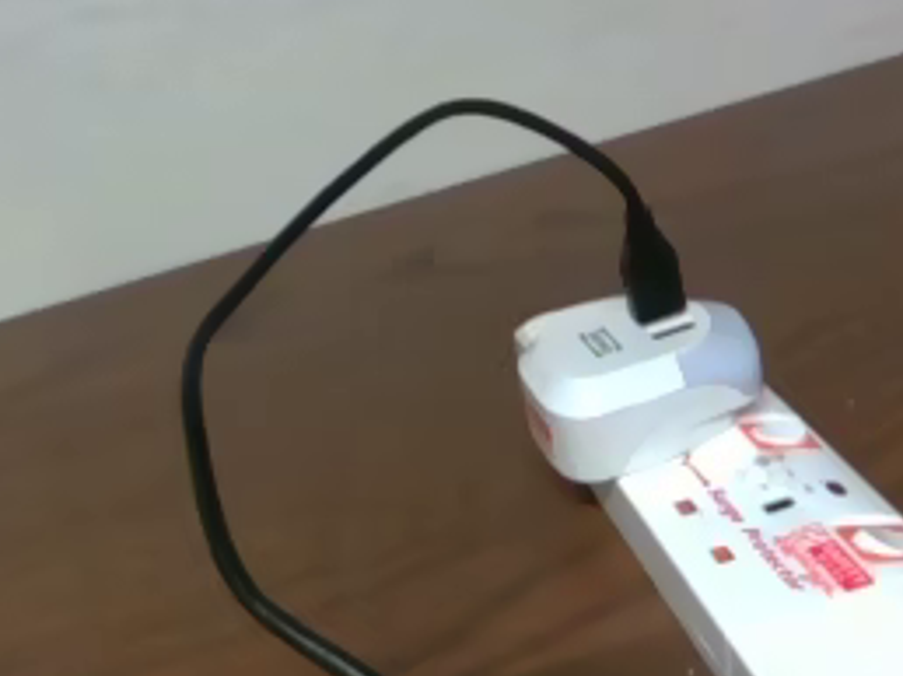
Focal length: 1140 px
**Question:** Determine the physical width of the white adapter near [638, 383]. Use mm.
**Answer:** approx. 51 millimeters

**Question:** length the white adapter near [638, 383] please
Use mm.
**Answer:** approx. 72 millimeters

